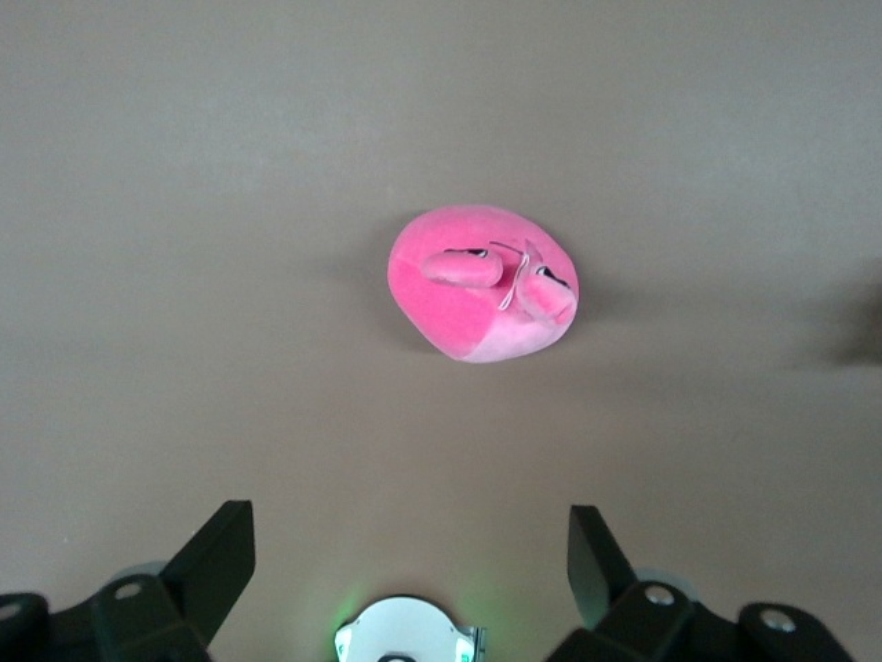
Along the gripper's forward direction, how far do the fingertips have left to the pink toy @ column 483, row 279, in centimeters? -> 24.7 cm
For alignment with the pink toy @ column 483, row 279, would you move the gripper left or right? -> right
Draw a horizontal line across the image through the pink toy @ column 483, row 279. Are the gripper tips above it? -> no
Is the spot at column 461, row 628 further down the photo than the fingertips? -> yes
